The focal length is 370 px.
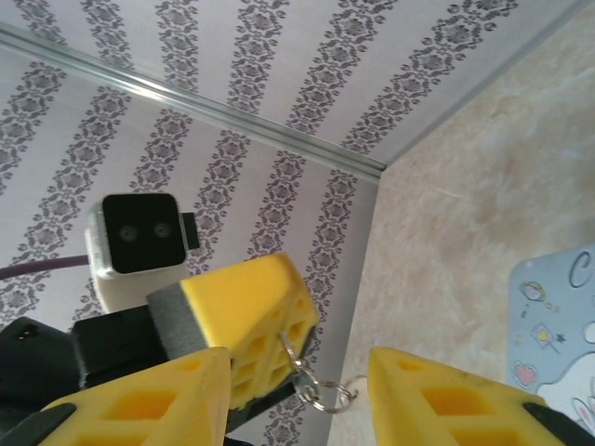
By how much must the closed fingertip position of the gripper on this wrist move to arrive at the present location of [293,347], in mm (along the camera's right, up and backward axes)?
(-2, -14, -56)

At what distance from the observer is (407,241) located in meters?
0.61

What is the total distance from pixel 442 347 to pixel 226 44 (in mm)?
584

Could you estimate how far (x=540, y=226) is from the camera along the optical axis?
0.35 m

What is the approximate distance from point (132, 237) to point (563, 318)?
255mm

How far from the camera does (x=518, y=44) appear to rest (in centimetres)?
47.9

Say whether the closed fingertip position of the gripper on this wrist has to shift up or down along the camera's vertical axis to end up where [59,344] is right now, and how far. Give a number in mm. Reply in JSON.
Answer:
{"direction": "down", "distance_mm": 33}

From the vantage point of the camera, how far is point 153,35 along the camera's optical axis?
65.7 cm

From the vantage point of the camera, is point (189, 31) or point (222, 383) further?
point (189, 31)

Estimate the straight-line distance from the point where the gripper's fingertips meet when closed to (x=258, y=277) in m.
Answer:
0.04

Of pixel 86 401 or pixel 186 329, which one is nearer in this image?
pixel 86 401

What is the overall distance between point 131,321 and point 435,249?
44.7 cm

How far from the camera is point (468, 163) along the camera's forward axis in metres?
0.51

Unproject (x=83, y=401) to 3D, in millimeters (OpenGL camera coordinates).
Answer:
(-39, -32, -66)

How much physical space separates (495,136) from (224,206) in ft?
1.72

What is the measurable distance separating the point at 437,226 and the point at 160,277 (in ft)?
1.44

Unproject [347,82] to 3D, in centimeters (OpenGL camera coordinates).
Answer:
(8.8, 25.7, -64.7)

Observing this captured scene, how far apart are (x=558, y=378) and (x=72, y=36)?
2.971ft

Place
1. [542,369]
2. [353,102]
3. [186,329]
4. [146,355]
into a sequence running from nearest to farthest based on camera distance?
[186,329] < [146,355] < [542,369] < [353,102]

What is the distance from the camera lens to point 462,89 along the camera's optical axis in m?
0.59

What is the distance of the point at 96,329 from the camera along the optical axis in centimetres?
15.7

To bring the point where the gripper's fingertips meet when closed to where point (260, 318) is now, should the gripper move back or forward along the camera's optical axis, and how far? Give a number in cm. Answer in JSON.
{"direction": "forward", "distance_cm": 3.1}

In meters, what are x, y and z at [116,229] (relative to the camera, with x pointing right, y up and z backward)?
(-0.091, -0.001, -0.182)

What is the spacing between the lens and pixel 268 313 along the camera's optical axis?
0.12 metres

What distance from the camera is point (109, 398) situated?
0.07 m

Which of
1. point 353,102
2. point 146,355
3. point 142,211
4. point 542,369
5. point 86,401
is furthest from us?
point 353,102
